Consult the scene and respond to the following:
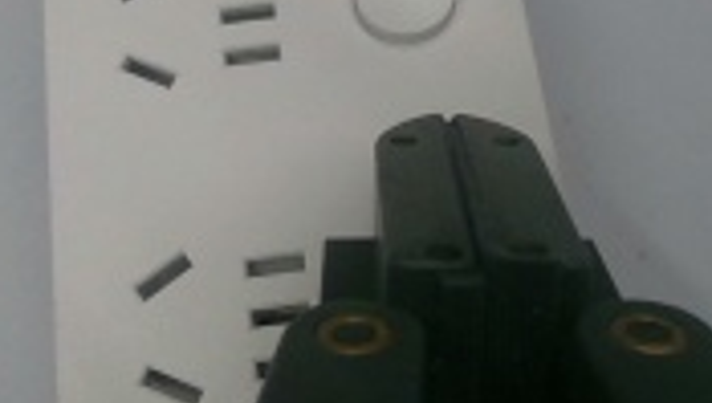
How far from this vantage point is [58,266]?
4.40 inches

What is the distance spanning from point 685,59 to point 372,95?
0.067 meters

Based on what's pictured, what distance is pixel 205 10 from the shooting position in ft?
0.393

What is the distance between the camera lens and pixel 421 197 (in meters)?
0.080

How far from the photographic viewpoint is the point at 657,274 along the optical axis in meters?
0.144

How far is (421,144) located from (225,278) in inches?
1.42

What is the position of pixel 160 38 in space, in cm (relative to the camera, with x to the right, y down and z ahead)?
(-2.7, -2.2, 11.9)

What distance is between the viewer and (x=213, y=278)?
11.1 cm

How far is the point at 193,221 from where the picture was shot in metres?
0.113

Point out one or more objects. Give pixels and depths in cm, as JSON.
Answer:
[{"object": "power strip", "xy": [278, 30], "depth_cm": 11.9}]

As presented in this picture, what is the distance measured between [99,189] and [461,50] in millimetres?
51

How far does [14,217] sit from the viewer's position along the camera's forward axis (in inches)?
5.69

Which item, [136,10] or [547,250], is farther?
[136,10]

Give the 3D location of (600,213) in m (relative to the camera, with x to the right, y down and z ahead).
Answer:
(0.040, 0.002, 0.147)

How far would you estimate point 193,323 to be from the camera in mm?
110

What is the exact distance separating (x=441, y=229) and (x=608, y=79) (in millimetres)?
88

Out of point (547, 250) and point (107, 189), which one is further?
point (107, 189)

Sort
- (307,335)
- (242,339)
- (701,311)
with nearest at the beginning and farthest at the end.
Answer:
1. (307,335)
2. (242,339)
3. (701,311)
